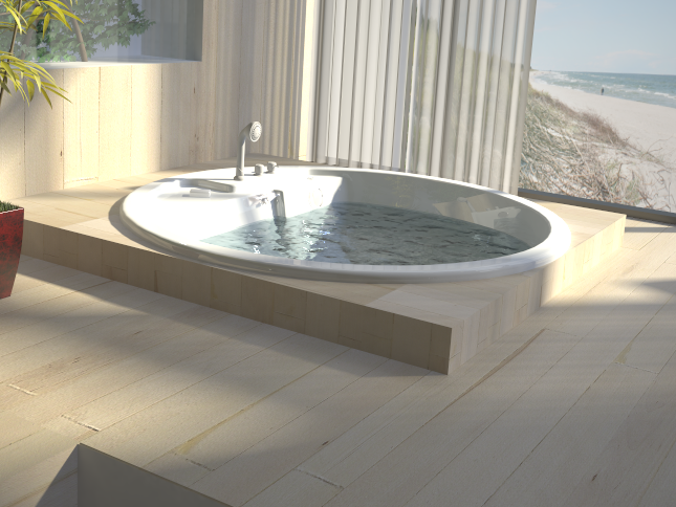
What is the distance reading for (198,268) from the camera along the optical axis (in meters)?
2.72

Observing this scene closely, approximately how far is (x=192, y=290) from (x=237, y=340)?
33 centimetres

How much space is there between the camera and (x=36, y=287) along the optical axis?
9.19 ft

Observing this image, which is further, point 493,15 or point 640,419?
point 493,15

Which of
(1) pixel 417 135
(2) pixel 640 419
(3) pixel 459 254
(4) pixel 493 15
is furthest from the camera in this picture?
(1) pixel 417 135

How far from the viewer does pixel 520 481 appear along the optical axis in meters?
1.87

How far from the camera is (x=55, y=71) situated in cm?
339

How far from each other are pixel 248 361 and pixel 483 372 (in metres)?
0.59

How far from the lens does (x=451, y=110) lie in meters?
4.44

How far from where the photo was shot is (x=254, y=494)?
1754 mm

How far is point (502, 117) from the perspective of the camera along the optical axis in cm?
433

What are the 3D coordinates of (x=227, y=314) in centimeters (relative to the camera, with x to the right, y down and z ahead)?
(-32, 17, 267)

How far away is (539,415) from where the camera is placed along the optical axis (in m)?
2.16

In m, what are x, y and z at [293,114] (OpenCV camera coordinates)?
(-0.23, -0.73, 4.80)

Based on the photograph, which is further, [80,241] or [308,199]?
[308,199]

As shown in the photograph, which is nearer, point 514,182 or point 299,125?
point 514,182

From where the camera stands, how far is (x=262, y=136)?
15.1 ft

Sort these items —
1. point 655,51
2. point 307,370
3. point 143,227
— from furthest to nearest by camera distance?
point 655,51
point 143,227
point 307,370

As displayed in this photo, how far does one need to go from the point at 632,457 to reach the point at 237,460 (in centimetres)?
83

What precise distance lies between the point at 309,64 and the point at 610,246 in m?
2.00

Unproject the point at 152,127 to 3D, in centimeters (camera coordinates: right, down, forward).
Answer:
(-79, -54, 390)

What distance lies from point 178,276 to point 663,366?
138cm

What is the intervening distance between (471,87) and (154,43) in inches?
59.4
